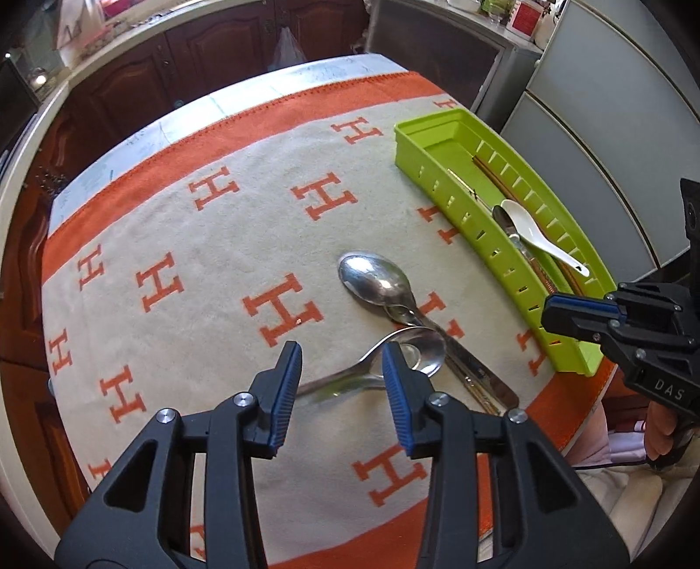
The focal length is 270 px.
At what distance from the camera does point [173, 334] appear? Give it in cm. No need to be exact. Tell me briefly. Estimated at 19 centimetres.
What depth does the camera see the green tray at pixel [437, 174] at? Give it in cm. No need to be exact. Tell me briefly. About 22 centimetres.
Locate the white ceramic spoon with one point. [538, 236]
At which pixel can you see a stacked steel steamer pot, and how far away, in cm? I don't see a stacked steel steamer pot.
